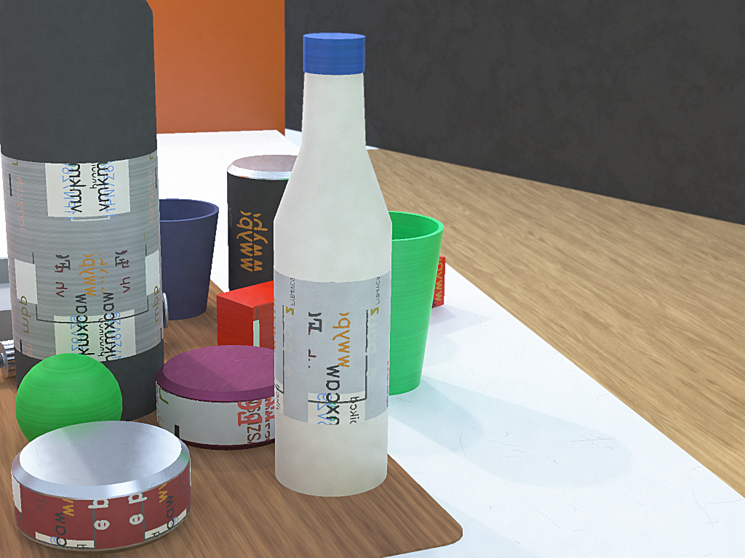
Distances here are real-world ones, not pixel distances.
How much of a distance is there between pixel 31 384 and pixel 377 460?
0.187m

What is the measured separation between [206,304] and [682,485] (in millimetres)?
407

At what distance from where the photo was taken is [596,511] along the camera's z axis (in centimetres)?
64.3

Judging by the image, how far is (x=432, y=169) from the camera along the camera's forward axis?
202.78 inches

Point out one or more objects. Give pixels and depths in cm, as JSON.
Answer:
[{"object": "can", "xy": [101, 487], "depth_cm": 58.0}, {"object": "bottle", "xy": [332, 288], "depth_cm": 62.0}]

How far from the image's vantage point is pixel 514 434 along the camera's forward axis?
0.735m

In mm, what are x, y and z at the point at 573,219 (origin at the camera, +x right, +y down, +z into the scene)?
(692, -207, 4362)

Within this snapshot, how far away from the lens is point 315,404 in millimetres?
638

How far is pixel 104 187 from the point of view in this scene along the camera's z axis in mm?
697

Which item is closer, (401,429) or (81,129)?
(81,129)

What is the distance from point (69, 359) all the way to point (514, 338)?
345 millimetres

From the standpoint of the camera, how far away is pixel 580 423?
0.753 m

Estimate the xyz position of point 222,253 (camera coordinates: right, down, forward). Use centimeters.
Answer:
(-13.1, -2.2, 110.7)

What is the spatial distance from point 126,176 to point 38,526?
0.209 metres

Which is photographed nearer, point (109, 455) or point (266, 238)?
point (109, 455)

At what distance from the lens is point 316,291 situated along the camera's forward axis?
0.621 metres

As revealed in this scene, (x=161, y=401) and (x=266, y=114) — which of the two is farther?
(x=266, y=114)

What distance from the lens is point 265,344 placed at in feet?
2.775
